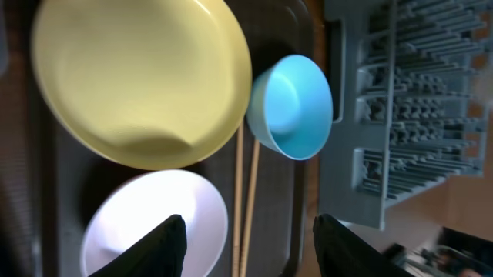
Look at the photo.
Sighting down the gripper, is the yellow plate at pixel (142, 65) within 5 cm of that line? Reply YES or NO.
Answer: NO.
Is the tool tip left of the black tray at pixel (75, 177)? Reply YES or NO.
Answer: NO.
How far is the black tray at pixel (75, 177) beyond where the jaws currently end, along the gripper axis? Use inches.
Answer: 4.0 in.
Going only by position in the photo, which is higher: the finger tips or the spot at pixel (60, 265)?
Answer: The finger tips.
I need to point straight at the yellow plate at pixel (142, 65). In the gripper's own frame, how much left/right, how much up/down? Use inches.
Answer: Left: 3.8 in / up: 1.2 in.
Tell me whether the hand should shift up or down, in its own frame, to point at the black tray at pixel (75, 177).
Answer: Down.
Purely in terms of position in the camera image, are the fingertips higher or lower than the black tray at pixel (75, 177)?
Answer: Lower.
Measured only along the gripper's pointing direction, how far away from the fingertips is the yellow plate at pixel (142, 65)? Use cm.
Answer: 16.6 cm.
